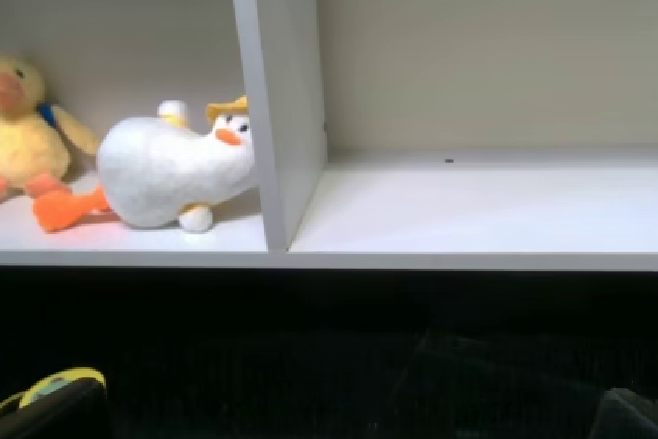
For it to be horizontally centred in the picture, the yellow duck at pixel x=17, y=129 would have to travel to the right.
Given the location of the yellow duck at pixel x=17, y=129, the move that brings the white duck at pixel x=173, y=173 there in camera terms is 154 mm to the left, 45 mm up and 77 mm forward.
